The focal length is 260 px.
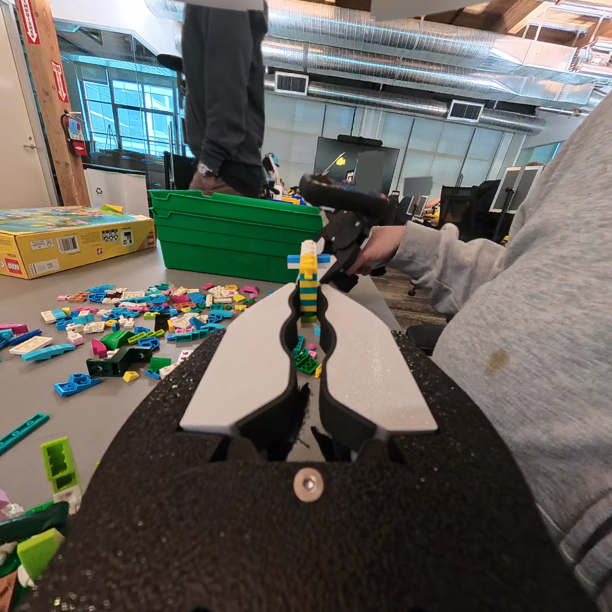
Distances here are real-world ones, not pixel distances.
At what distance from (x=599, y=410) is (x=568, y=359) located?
1.07 inches

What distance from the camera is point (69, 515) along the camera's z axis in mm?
109

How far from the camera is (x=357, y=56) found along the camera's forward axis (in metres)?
4.044

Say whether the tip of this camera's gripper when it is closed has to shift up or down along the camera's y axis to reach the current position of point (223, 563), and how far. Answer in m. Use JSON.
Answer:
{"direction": "down", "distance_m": 0.050}

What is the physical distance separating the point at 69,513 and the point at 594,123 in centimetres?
42.6

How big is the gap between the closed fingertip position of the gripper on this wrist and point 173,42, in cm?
608.5

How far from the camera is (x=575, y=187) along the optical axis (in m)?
0.195

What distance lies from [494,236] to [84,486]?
8.057 ft

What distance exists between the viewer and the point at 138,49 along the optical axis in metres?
3.938

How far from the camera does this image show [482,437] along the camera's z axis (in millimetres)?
62

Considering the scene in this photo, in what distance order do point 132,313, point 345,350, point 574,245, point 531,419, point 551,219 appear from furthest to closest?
point 132,313, point 551,219, point 574,245, point 531,419, point 345,350

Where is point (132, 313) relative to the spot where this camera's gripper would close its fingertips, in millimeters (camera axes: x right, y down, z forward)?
(-204, 19, 158)

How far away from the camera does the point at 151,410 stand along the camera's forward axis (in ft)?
0.219

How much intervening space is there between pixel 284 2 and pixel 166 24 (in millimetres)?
1874

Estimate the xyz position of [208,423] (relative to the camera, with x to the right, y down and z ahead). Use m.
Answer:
(-0.024, 0.029, 0.064)

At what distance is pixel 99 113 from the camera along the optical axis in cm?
457.2

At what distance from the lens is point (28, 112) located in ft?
11.244

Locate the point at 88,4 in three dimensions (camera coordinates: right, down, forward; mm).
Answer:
(-2678, -3709, 3156)

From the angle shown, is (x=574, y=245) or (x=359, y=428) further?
(x=574, y=245)

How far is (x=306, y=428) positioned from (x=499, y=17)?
5.829 m

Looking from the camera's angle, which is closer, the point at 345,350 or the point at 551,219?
the point at 345,350

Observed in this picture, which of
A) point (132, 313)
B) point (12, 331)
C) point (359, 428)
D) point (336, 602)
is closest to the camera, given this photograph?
point (336, 602)

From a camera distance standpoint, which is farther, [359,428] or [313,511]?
[359,428]

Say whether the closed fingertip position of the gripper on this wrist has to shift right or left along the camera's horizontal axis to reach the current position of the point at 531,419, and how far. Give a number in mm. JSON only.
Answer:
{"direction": "right", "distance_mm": 128}

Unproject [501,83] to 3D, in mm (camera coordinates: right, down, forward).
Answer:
(3058, -3471, 4008)

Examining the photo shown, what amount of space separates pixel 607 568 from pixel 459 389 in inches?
5.06

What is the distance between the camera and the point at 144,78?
14.743 ft
